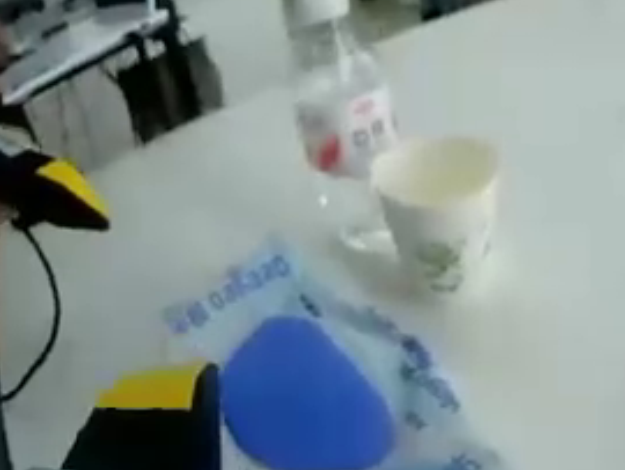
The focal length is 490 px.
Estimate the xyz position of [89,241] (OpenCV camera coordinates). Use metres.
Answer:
(-0.220, 0.014, 0.448)

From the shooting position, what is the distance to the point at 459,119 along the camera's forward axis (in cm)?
46.6

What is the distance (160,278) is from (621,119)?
0.430m

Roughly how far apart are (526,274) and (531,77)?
1.087 ft

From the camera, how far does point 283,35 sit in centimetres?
207.8

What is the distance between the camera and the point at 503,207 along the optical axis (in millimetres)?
335

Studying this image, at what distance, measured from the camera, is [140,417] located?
0.097m

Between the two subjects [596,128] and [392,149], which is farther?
[596,128]

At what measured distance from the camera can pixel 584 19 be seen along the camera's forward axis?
0.657m

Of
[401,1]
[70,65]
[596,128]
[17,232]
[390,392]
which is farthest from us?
[401,1]

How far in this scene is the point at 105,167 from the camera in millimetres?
593

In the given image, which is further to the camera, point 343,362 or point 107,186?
point 107,186

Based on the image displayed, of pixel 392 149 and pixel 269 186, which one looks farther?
pixel 269 186

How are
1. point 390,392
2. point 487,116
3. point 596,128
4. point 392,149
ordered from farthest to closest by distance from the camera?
point 487,116, point 596,128, point 392,149, point 390,392

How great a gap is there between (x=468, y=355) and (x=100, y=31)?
2.215 feet

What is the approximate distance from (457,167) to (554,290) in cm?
9.3

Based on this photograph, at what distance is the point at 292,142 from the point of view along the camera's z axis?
51.6 centimetres

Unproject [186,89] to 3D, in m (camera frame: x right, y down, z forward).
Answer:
(-0.242, -0.259, 0.867)

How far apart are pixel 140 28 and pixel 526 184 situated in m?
0.537

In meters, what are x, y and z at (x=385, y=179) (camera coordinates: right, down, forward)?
(0.040, -0.030, 0.266)

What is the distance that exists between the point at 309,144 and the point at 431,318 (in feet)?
0.425

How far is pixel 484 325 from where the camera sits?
0.258 meters

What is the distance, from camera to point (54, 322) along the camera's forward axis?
35.5cm
